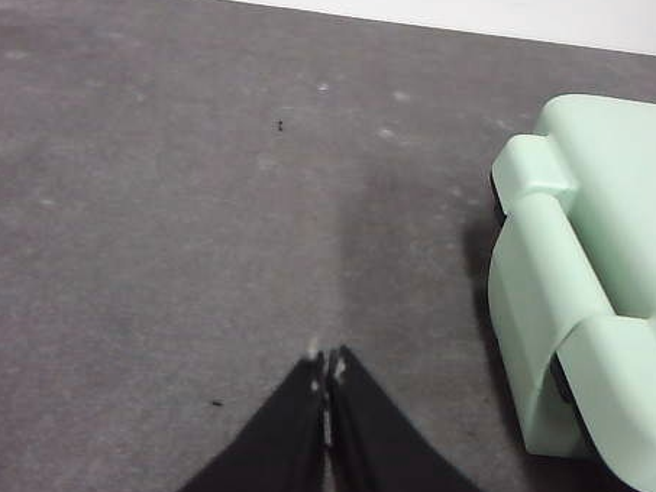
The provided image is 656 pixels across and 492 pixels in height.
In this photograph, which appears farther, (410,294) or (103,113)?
(103,113)

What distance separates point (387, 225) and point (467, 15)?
15.79 inches

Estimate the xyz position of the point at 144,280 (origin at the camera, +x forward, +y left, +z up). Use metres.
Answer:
(0.309, 0.086, -0.016)

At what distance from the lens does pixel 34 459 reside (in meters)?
0.229

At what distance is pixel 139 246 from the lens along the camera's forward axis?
0.328 m

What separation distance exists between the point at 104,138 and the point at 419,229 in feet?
0.665

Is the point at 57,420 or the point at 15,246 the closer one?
the point at 57,420

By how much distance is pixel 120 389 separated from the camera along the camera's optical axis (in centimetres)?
25.7

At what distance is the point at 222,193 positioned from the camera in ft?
1.237

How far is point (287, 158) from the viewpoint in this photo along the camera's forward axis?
0.418 m

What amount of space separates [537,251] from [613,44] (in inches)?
21.61

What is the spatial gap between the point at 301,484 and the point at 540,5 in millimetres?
684

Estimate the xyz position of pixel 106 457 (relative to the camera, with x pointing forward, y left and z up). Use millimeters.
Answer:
(233, 77, -73)

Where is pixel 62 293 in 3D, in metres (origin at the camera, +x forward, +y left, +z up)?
(0.295, 0.118, -0.021)

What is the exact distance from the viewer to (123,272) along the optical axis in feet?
1.019

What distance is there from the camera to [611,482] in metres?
0.184

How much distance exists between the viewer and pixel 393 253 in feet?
1.149

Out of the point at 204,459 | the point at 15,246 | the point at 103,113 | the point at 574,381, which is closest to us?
the point at 574,381

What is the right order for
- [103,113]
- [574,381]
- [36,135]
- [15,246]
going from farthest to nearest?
[103,113]
[36,135]
[15,246]
[574,381]

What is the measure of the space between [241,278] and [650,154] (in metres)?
0.193

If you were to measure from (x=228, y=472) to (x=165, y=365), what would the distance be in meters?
0.197

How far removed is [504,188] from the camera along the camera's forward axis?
29.6cm
